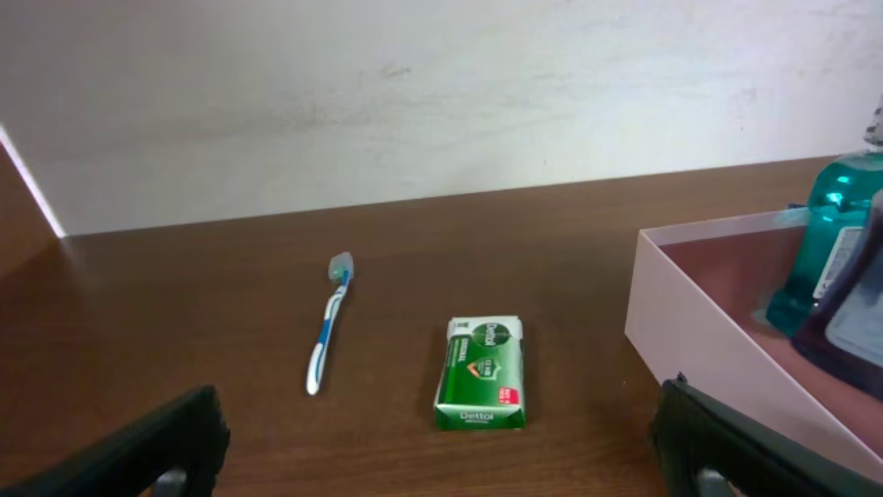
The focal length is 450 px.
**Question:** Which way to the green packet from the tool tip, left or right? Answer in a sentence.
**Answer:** In this image, the green packet sits on the gripper's right.

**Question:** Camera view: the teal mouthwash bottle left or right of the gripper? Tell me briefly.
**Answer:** The teal mouthwash bottle lies to the gripper's right.

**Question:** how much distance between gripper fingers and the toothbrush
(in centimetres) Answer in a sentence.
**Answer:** The distance separating the toothbrush from the fingertips is 38.2 centimeters.

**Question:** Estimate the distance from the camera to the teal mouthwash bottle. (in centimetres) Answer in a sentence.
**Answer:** The camera's distance to the teal mouthwash bottle comes out to 26.3 centimeters.

